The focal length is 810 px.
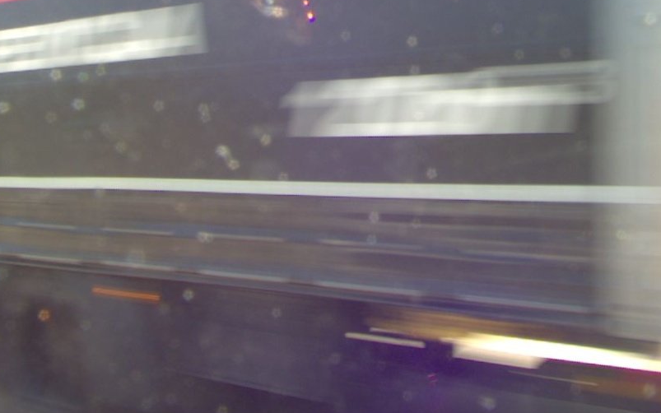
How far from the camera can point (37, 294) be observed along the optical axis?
4413 mm

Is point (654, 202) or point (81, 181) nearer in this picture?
point (654, 202)

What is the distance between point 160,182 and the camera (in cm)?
356

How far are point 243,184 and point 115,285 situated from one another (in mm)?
1197

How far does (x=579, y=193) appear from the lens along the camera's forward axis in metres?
2.49

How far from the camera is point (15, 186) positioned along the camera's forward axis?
4.10 m

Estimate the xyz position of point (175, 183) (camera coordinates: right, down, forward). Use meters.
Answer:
(-0.67, -0.10, 3.51)

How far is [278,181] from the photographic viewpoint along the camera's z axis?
3.15 m

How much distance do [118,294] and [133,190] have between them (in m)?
0.65

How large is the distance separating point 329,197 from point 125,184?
1120mm

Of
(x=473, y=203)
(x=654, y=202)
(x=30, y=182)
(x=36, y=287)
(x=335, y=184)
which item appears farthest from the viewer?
(x=36, y=287)

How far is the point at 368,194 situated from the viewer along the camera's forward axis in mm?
2955

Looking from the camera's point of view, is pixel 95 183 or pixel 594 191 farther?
pixel 95 183

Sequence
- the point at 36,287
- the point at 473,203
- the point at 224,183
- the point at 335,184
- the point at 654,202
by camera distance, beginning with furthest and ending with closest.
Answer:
1. the point at 36,287
2. the point at 224,183
3. the point at 335,184
4. the point at 473,203
5. the point at 654,202

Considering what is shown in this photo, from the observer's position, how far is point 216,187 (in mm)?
3374

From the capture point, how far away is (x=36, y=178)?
403 cm

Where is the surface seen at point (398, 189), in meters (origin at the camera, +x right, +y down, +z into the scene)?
(0.25, -0.06, 2.89)

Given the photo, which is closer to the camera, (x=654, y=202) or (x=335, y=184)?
(x=654, y=202)

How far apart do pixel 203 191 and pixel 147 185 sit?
33 cm

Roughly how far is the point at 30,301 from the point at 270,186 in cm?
190

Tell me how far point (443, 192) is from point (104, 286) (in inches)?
79.0

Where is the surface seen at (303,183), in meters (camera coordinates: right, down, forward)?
(-0.10, -0.09, 3.13)

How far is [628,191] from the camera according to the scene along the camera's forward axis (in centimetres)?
239
